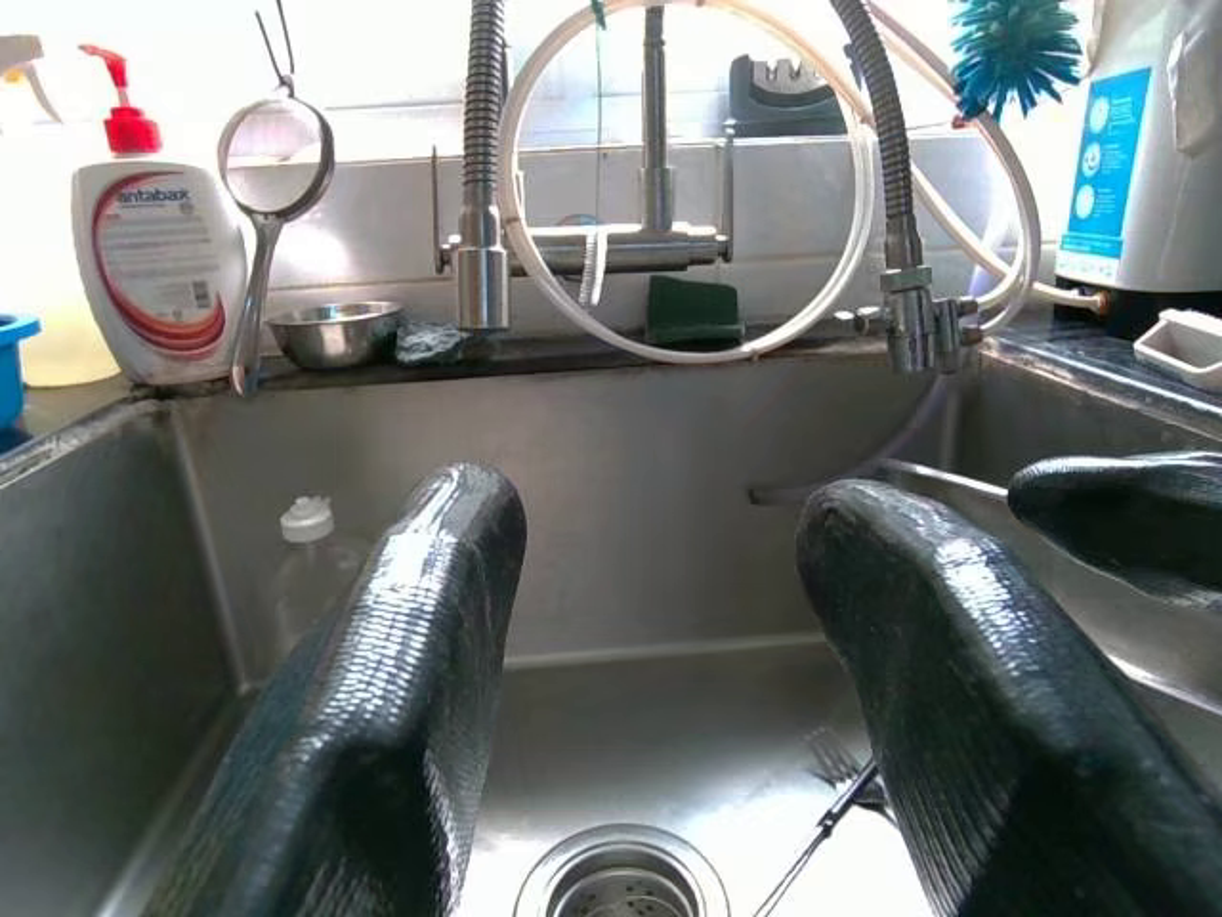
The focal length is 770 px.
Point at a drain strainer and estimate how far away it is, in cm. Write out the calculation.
Pixel: (613, 870)
Edge pixels: (531, 871), (715, 871)
Size in pixels = 715 - 531 = 184 px
Real size ≈ 9.5 cm
Distance = focal length * real size / size in pixels = 770 * 9.5 / 184 = 39.8 cm
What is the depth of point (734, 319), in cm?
52.3
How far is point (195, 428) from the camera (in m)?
0.477
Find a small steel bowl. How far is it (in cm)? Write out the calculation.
Pixel: (340, 335)
Edge pixels: (277, 340), (395, 331)
Size in pixels = sqrt((395 - 277)^2 + (340 - 331)^2) = 118 px
Real size ≈ 7.2 cm
Distance = focal length * real size / size in pixels = 770 * 7.2 / 118 = 47.0 cm
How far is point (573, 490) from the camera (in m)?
0.513
